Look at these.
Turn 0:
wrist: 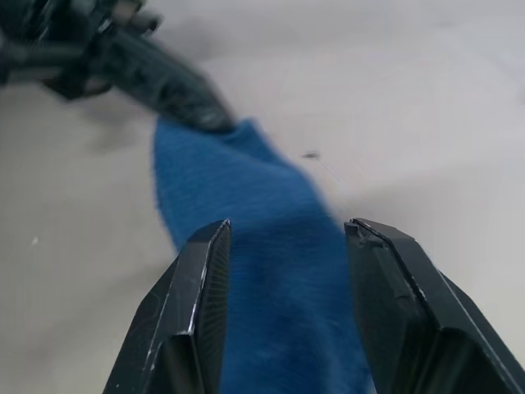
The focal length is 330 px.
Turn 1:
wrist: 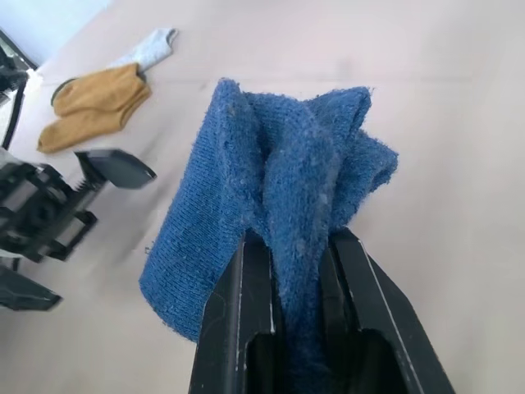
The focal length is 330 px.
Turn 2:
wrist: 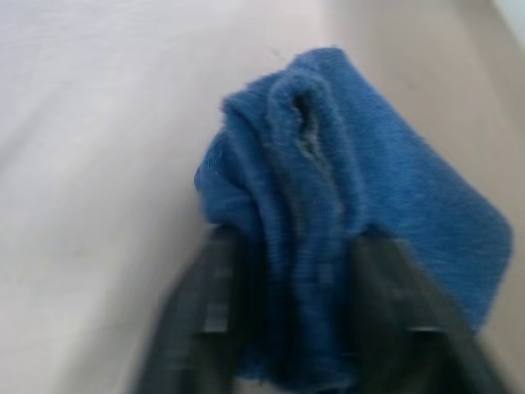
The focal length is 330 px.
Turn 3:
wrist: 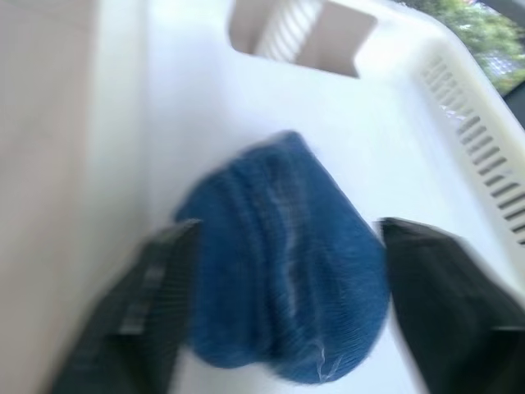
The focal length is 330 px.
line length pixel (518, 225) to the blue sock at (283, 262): 19.5 cm
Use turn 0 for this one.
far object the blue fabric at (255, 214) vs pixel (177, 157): pixel (177, 157)
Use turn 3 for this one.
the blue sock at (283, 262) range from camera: 11.6 cm
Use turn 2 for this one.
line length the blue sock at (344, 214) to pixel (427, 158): 4.6 cm
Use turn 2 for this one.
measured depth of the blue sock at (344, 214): 7.7 cm
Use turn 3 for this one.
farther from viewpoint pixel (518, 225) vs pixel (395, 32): pixel (395, 32)
